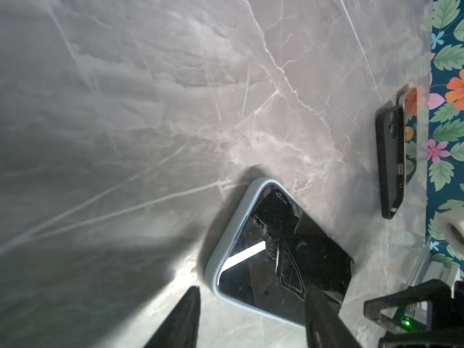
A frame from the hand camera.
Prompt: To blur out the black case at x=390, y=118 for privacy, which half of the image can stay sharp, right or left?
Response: left

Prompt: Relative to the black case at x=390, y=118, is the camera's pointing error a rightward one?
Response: no

